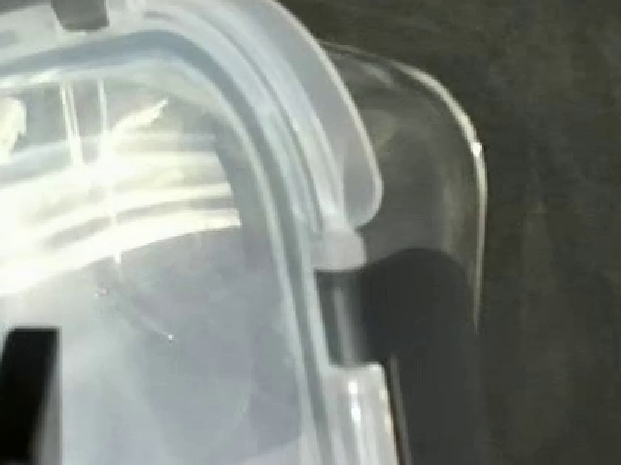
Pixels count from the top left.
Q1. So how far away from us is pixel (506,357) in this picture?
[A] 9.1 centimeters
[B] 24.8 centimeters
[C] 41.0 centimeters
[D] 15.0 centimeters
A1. B

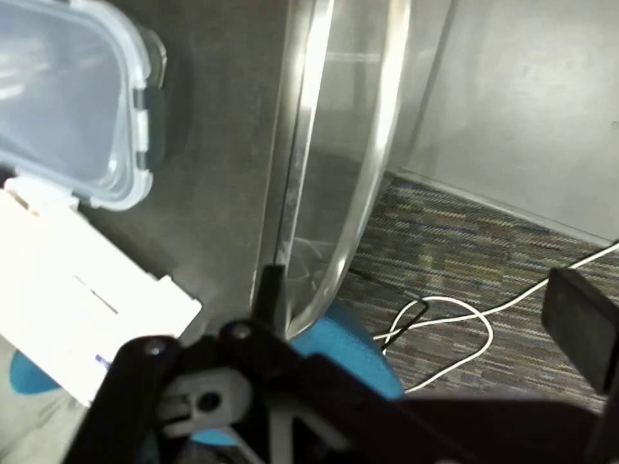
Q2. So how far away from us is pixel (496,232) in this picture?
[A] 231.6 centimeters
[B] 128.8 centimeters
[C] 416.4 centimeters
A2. B

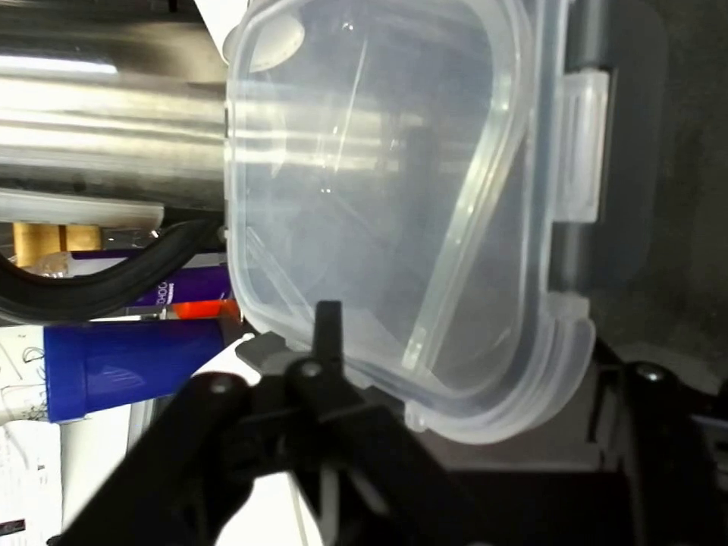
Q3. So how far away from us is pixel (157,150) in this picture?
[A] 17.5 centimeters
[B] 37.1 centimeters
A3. B

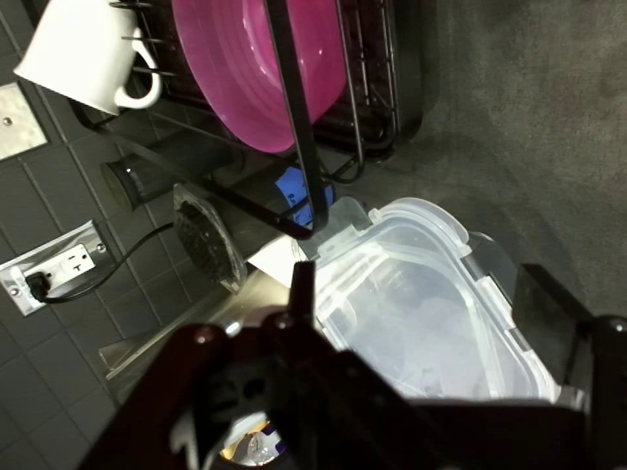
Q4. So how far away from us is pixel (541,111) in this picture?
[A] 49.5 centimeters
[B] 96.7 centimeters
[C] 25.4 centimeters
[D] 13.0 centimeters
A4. C

